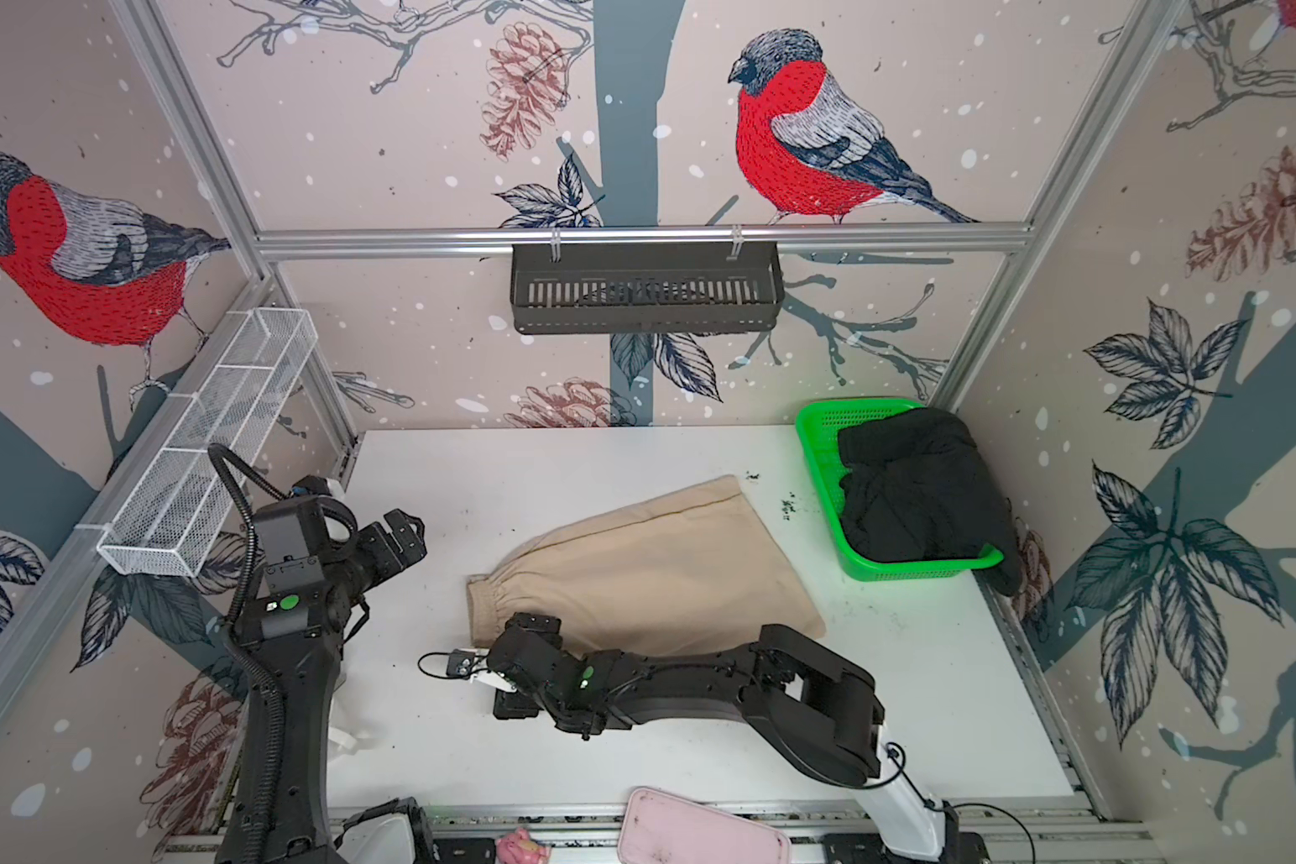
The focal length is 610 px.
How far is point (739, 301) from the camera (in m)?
0.94
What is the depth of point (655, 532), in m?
1.06
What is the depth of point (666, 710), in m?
0.59
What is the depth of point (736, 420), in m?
1.25
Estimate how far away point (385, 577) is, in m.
0.70
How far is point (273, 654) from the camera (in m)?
0.50
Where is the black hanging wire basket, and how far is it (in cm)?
(582, 287), 95.3 cm
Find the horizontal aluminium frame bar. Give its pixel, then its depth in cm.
(526, 241), 92.7 cm
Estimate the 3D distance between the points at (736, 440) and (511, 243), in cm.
58.5
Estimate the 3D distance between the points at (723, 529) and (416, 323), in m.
0.65
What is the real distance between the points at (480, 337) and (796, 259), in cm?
55.9
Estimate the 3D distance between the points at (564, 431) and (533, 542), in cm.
30.9
